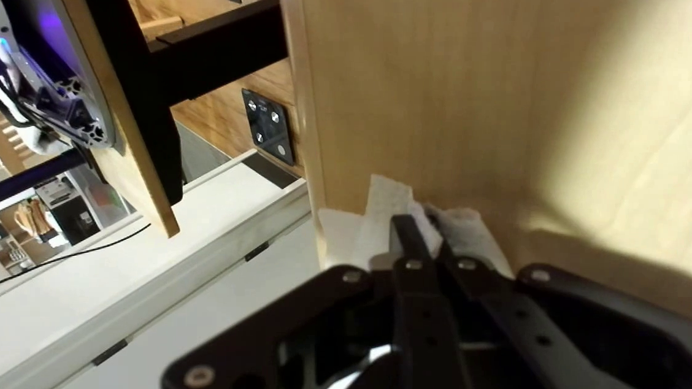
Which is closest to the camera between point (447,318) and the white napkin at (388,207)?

point (447,318)

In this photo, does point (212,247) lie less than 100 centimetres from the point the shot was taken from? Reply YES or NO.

NO

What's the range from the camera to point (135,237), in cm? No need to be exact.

173

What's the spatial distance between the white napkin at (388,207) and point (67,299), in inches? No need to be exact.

66

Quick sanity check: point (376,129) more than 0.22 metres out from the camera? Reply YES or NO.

NO

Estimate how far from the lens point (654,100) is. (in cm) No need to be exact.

10

